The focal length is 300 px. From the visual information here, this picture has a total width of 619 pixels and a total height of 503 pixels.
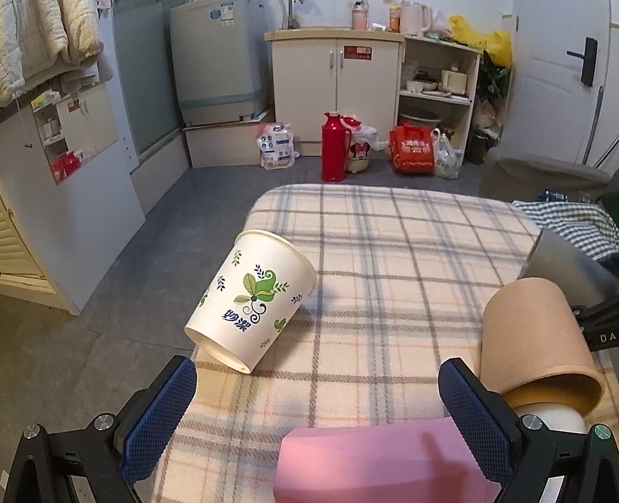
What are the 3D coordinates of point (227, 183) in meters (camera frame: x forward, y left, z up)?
(1.563, 0.448, 0.380)

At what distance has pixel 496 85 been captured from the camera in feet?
4.468

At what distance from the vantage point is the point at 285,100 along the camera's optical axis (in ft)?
5.109

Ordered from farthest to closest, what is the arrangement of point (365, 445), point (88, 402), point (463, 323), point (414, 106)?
point (414, 106), point (88, 402), point (463, 323), point (365, 445)

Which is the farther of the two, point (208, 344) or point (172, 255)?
point (172, 255)

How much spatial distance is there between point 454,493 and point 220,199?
4.837 ft

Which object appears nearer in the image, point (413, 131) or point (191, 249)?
point (191, 249)

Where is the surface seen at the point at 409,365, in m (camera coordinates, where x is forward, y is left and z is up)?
(0.196, -0.073, -0.082)

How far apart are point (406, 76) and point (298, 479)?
6.390 ft

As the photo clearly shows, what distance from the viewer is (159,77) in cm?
130.2

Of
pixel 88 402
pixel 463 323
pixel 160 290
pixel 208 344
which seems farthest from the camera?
pixel 160 290

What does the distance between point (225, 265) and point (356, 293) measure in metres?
0.116

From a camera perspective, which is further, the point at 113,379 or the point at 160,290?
the point at 160,290

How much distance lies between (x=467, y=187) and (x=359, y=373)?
5.342 ft

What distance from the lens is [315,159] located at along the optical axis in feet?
5.725

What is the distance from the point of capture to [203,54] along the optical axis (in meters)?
1.304

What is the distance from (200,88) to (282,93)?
1.579 feet

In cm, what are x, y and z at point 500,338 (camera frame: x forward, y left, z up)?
(15.2, -12.0, -5.2)

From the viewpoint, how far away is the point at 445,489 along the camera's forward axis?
85 mm

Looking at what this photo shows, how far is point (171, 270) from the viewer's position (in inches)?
40.83

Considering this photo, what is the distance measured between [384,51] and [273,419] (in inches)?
67.24

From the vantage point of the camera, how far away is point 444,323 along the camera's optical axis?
22.4cm

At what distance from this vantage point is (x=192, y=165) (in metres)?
1.776
